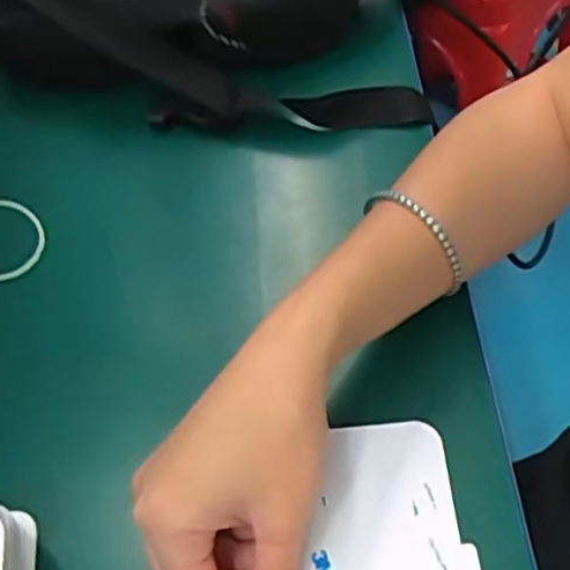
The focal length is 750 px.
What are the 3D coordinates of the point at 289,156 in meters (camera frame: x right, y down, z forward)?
(0.005, -0.080, 0.477)

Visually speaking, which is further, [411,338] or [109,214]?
[109,214]

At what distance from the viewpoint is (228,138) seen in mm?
479

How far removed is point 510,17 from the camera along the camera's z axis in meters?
0.980

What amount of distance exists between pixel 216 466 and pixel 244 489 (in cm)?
1.4

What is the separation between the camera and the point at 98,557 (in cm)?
34.6

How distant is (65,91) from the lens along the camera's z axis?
509mm

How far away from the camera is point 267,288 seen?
1.372ft

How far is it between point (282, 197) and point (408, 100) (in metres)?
0.102

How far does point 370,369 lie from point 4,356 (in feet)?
0.624

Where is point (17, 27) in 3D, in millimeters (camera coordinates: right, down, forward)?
(-159, -156, 490)

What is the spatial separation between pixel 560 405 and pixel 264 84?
79.6cm

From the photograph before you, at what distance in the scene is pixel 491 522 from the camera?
32.3 cm

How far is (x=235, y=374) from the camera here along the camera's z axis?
0.980 feet

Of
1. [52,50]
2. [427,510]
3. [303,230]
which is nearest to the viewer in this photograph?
[427,510]

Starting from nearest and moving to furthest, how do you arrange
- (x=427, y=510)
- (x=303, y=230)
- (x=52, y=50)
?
(x=427, y=510) → (x=303, y=230) → (x=52, y=50)

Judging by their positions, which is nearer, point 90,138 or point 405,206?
point 405,206

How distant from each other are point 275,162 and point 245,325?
4.68 inches

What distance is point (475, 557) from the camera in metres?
0.313

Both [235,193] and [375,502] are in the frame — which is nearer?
[375,502]

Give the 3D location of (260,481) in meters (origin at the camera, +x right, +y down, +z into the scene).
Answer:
(-0.008, 0.073, 0.277)

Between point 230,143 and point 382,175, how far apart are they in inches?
3.85

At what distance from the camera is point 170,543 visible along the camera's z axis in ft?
0.904
